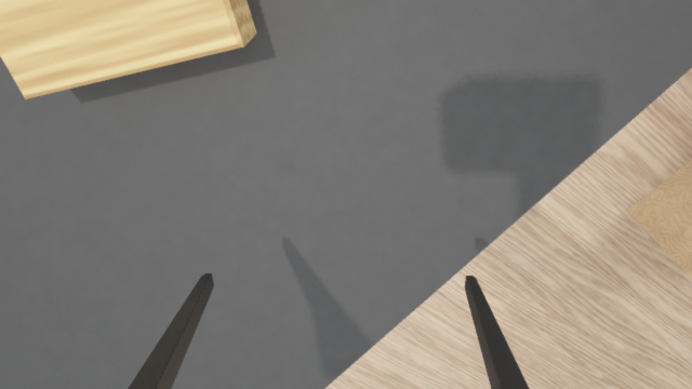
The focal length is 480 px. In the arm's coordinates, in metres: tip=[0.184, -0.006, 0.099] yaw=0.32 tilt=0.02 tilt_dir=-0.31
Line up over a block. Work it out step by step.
Block: pixel (111, 38)
Where the gripper would land: (342, 190)
Error right in the image ≈ -0.056 m
Error up in the image ≈ 0.056 m
Image right, in the arm's axes = (cos(yaw), sin(yaw)) = (cos(0.32), sin(0.32)) = (0.949, 0.315)
Image up, in the arm's axes = (-sin(yaw), cos(yaw)) = (-0.315, 0.949)
Move = error right * image right + error up * image up = -0.056 * (0.949, 0.315) + 0.056 * (-0.315, 0.949) = (-0.071, 0.036) m
New position = tip + move = (0.184, -0.006) + (-0.071, 0.036) = (0.113, 0.030) m
Length of the move = sqrt((-0.071)^2 + 0.036^2) = 0.080 m
Lined up before the move (within 0.02 m)? 0.080 >= 0.02, so no
